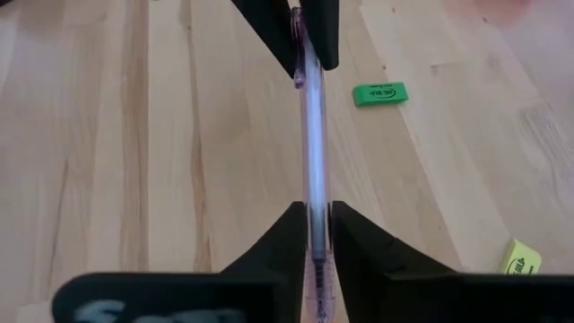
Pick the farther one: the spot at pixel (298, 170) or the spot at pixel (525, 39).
The spot at pixel (525, 39)
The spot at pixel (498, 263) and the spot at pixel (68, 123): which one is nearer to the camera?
The spot at pixel (498, 263)
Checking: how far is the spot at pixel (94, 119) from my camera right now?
0.269 metres
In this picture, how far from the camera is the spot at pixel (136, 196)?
0.240 metres
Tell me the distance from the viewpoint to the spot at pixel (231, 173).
0.248 metres
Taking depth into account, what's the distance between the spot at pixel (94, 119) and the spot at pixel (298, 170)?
0.196 metres
